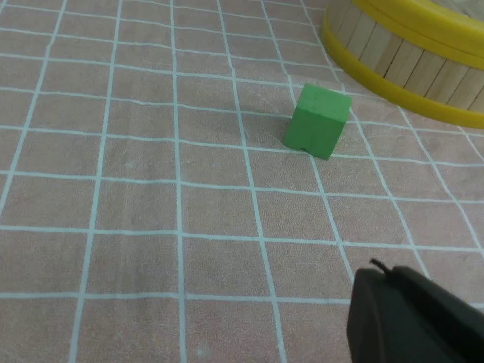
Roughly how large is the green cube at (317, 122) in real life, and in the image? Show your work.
Real span ≈ 4.6 cm
Endpoints: (307, 152), (330, 90)
Span in the image = √((330 - 307)² + (152 - 90)²) = 66 px
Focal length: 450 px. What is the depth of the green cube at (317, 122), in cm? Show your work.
Depth = focal length · real span / span in the image = 450 · 4.6 / 66 = 31.4 cm
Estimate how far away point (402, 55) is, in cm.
36.5
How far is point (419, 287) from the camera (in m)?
0.103
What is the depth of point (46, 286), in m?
0.217
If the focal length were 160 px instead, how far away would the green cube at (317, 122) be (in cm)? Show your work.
Depth = focal length · real span / span in the image = 160 · 4.6 / 66 = 11.2 cm
